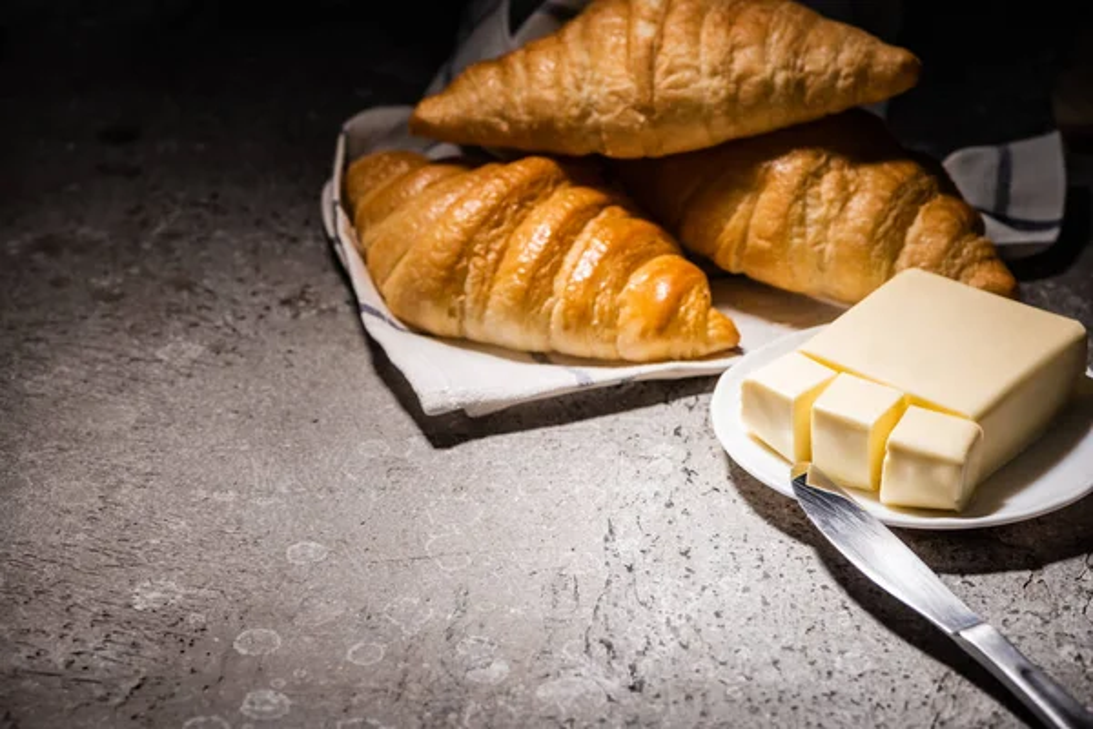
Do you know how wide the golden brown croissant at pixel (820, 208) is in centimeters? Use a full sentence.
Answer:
The breadth of the golden brown croissant at pixel (820, 208) is about 6.5 cm.
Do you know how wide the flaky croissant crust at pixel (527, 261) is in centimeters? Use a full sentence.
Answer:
The breadth of the flaky croissant crust at pixel (527, 261) is about 7.0 cm.
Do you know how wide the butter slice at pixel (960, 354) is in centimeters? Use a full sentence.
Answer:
The breadth of the butter slice at pixel (960, 354) is about 7.8 cm.
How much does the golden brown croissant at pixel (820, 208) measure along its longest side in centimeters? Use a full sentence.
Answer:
At its longest, the golden brown croissant at pixel (820, 208) measures roughly 13.8 cm.
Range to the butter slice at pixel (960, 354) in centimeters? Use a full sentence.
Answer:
The z-distance from the camera to the butter slice at pixel (960, 354) is 55.4 cm.
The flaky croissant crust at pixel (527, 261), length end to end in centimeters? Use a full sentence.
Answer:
The longest side of the flaky croissant crust at pixel (527, 261) is approximately 14.8 cm.
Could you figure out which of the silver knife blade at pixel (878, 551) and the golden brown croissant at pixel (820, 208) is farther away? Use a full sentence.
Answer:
Between the silver knife blade at pixel (878, 551) and the golden brown croissant at pixel (820, 208), the more distant from the lens is the golden brown croissant.
